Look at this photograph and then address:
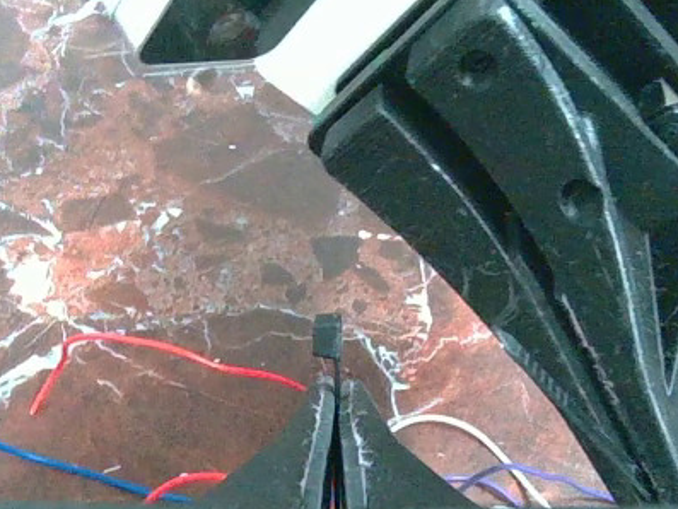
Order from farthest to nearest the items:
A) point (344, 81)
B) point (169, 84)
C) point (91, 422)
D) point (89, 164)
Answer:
point (169, 84), point (89, 164), point (91, 422), point (344, 81)

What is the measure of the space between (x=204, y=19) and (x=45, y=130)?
0.217 metres

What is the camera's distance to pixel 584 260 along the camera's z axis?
5.29 inches

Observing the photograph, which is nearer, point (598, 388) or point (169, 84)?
point (598, 388)

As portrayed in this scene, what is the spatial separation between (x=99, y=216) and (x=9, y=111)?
82 mm

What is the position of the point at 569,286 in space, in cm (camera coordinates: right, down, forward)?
(4.7, 0.7, 13.7)

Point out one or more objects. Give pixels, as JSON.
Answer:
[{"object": "black zip tie", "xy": [327, 337]}]

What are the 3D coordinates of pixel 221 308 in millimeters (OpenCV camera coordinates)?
(-48, 22, 271)

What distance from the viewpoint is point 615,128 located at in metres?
0.143

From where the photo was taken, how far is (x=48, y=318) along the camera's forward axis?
250mm

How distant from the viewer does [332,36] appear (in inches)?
6.10

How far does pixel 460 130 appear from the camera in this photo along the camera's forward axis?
0.447 feet

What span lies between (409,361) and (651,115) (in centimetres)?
15.0

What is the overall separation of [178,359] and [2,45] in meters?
0.219

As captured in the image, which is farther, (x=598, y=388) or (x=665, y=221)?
(x=665, y=221)

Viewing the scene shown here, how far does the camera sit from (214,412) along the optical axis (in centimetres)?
23.7

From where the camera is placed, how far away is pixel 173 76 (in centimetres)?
37.4

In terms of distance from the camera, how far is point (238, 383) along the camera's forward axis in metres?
0.248
